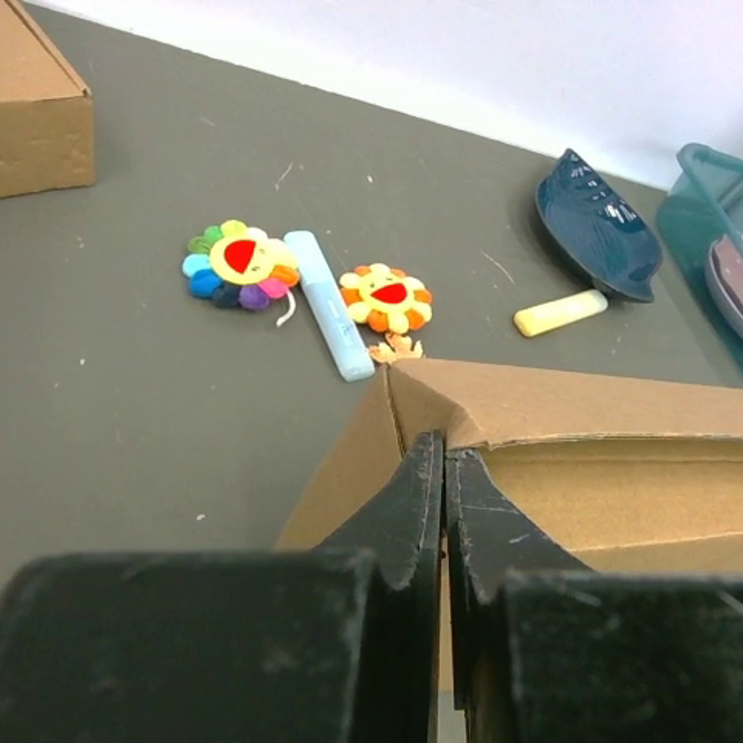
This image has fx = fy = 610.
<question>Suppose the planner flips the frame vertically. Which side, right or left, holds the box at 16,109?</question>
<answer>left</answer>
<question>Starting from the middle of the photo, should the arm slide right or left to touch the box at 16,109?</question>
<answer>left</answer>
